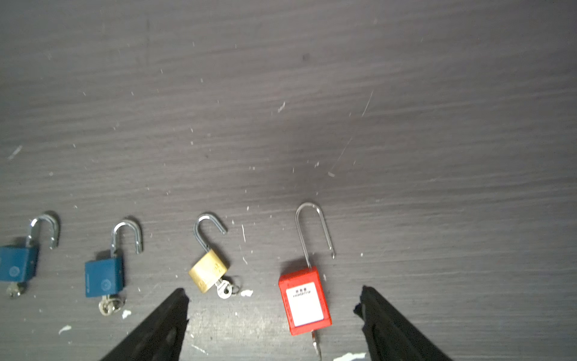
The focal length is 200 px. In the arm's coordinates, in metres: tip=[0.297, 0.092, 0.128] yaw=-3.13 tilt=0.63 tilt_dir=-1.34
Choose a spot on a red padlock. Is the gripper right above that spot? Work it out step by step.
Red padlock: at (299, 285)
Going straight down, the gripper lands at: (291, 251)
Offset right in the picture ≈ 0.008 m
Offset up in the picture ≈ -0.024 m
Picture right, in the arm's axes = (cos(yaw), sin(yaw)) = (cos(-3.13), sin(-3.13)) = (-1.000, -0.012)
Picture up, in the arm's axes = (-sin(yaw), cos(yaw)) = (0.012, -1.000)
Move = offset right × picture right + offset up × picture up = 0.008 × (-1.000, -0.012) + (-0.024) × (0.012, -1.000) = (-0.008, 0.024) m
Goal = tip + move = (0.297, 0.092) + (-0.008, 0.024) = (0.289, 0.116) m
Length of the move = √((-0.008)² + 0.024²) = 0.025 m
Lined up (within 0.02 m)? 0.025 ≥ 0.02, so no
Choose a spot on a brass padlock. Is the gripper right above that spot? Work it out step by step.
Brass padlock: at (207, 272)
Going straight down, the gripper lands at: (291, 251)
Offset right in the picture ≈ -0.085 m
Offset up in the picture ≈ -0.018 m
Picture right, in the arm's axes = (cos(yaw), sin(yaw)) = (cos(-3.13), sin(-3.13)) = (-1.000, -0.012)
Picture up, in the arm's axes = (-sin(yaw), cos(yaw)) = (0.012, -1.000)
Move = offset right × picture right + offset up × picture up = -0.085 × (-1.000, -0.012) + (-0.018) × (0.012, -1.000) = (0.085, 0.019) m
Goal = tip + move = (0.297, 0.092) + (0.085, 0.019) = (0.382, 0.111) m
Length of the move = √(0.085² + 0.019²) = 0.087 m
Lined up (within 0.02 m)? 0.087 ≥ 0.02, so no
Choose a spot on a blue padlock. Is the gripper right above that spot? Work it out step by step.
Blue padlock: at (103, 271)
Going straight down, the gripper lands at: (291, 251)
Offset right in the picture ≈ -0.199 m
Offset up in the picture ≈ -0.019 m
Picture right, in the arm's axes = (cos(yaw), sin(yaw)) = (cos(-3.13), sin(-3.13)) = (-1.000, -0.012)
Picture up, in the arm's axes = (-sin(yaw), cos(yaw)) = (0.012, -1.000)
Move = offset right × picture right + offset up × picture up = -0.199 × (-1.000, -0.012) + (-0.019) × (0.012, -1.000) = (0.199, 0.021) m
Goal = tip + move = (0.297, 0.092) + (0.199, 0.021) = (0.496, 0.113) m
Length of the move = √(0.199² + 0.021²) = 0.200 m
Lined up (within 0.02 m)? 0.200 ≥ 0.02, so no
